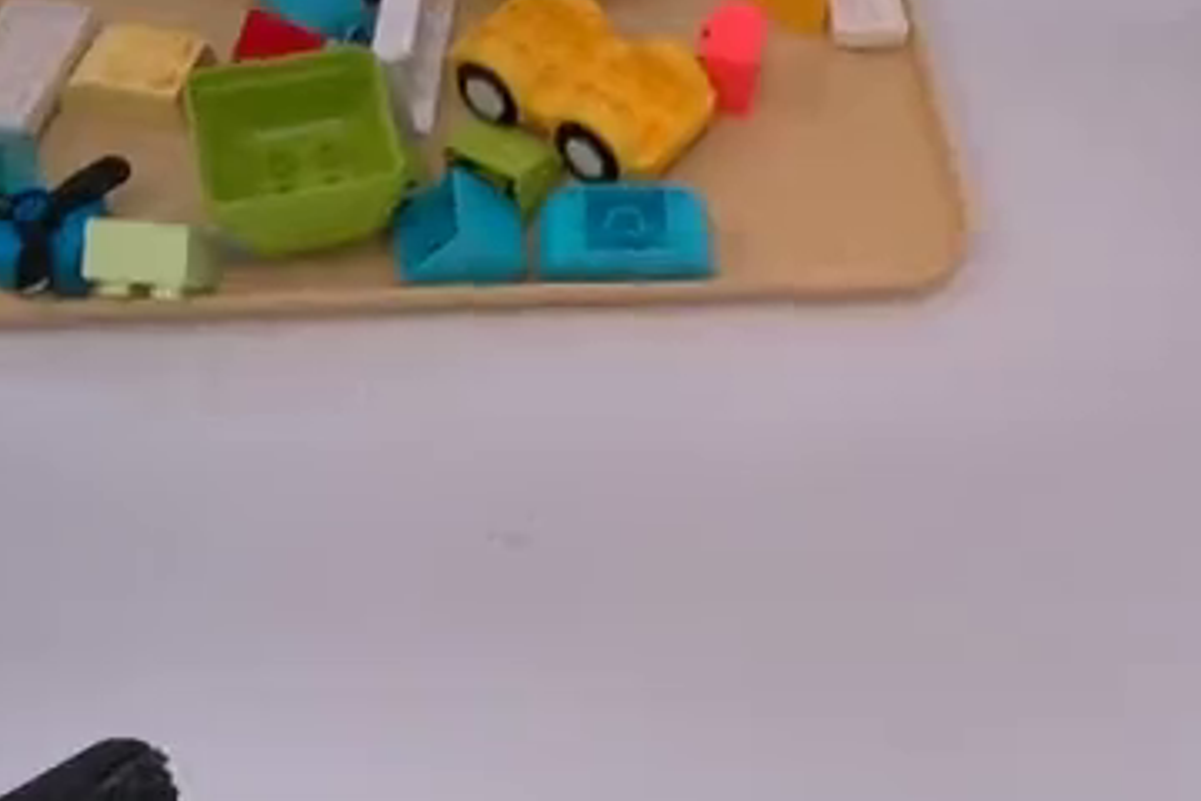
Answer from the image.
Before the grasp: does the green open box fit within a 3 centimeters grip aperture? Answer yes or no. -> No.
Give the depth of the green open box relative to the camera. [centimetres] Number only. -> 46.7
